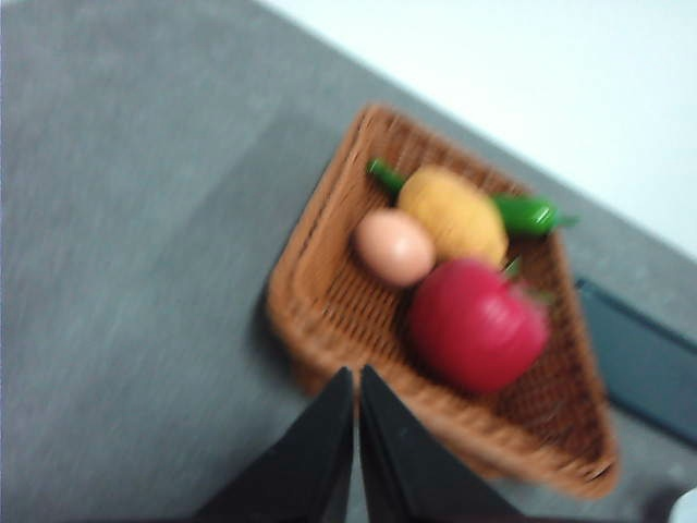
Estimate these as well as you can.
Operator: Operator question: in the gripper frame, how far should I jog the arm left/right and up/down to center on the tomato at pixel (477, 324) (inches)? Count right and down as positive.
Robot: +2.4, +2.0
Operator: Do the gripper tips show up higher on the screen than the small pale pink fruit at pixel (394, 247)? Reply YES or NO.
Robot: NO
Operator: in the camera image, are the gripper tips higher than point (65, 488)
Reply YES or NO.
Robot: YES
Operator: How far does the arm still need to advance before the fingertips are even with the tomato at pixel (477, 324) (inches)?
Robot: 4.9
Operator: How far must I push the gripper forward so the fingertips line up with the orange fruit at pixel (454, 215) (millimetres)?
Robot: 234
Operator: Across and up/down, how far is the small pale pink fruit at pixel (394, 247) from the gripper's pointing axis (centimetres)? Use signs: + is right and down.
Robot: +2.4, +3.2
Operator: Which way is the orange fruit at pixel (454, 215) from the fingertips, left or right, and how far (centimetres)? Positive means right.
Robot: +6.8
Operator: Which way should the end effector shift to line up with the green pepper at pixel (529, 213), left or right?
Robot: right
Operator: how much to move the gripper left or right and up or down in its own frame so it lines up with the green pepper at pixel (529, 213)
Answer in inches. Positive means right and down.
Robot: +5.5, +1.3
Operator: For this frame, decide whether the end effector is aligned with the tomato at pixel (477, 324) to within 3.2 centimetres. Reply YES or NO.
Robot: NO
